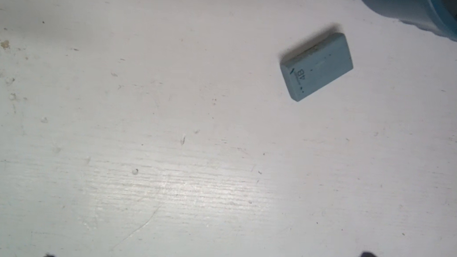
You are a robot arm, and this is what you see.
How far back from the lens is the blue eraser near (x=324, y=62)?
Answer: around 19.1 cm
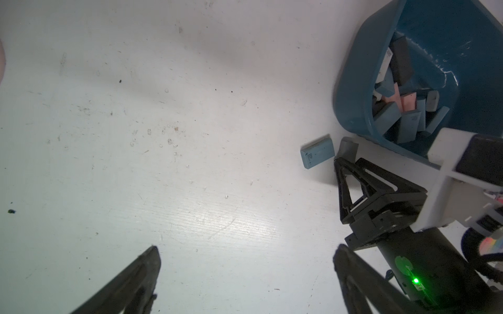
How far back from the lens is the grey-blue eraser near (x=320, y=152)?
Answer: around 23.6 cm
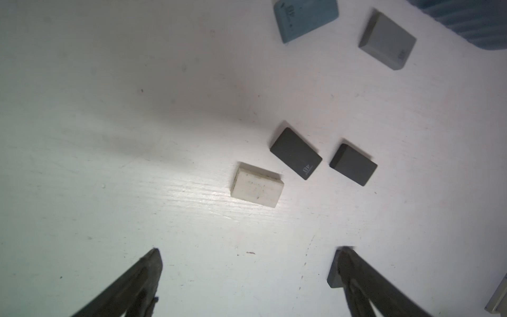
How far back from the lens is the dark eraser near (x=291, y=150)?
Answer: around 15.8 cm
